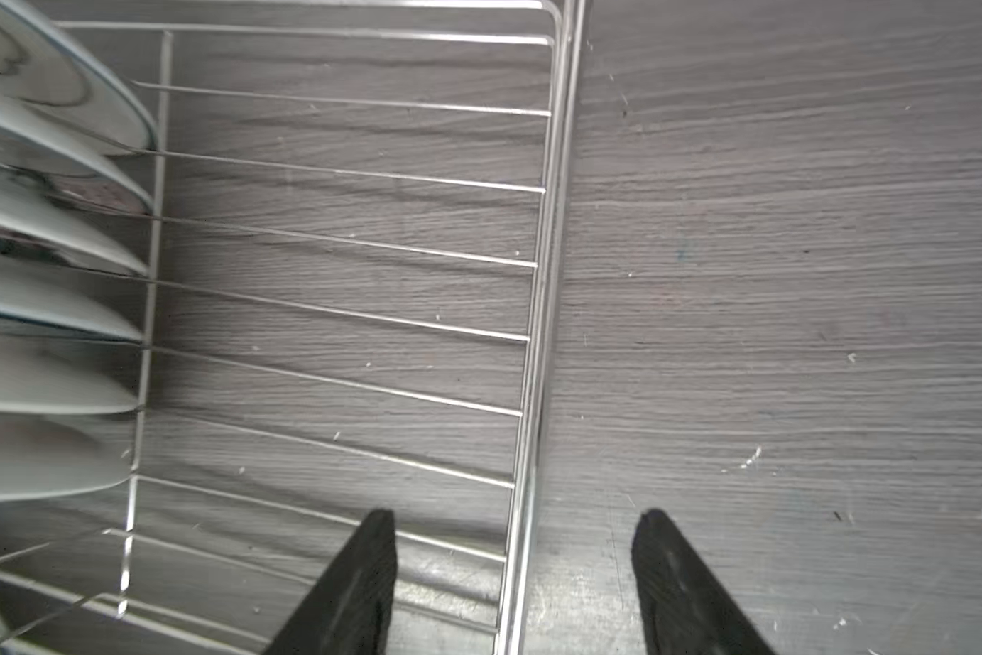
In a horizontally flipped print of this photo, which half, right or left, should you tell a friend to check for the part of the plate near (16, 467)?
right
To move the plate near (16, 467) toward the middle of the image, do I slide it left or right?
right
